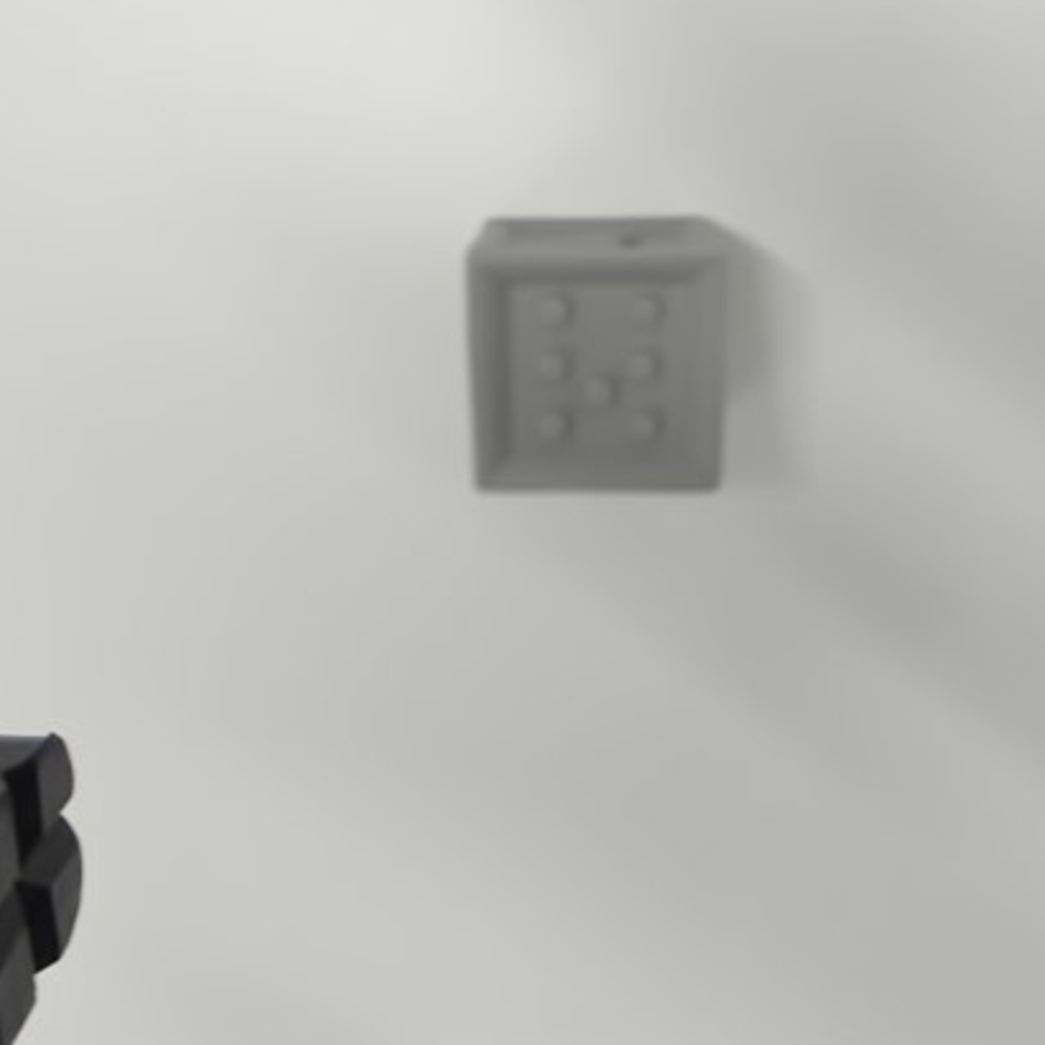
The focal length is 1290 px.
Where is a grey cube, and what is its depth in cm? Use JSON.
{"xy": [597, 317], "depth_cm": 27.5}
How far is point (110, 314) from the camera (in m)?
0.33
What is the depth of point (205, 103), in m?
0.31
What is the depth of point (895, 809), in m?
0.36
